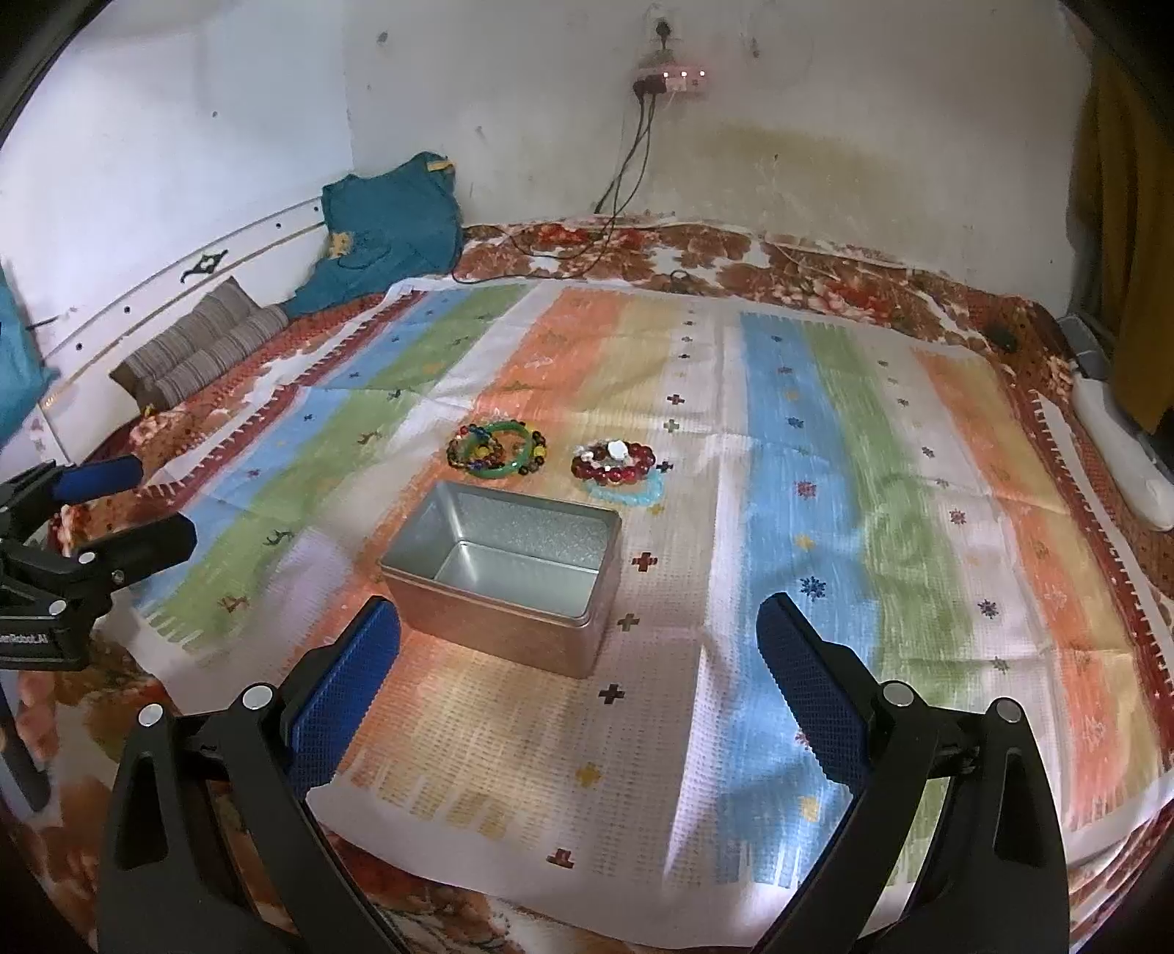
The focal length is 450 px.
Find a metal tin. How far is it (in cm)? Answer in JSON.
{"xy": [503, 574], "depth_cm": 33.5}
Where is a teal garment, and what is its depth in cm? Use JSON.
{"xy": [401, 216], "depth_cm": 95.5}
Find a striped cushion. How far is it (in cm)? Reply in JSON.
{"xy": [226, 306], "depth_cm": 70.7}
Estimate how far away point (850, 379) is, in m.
0.554
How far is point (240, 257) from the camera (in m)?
0.773
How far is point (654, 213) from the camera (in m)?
0.957
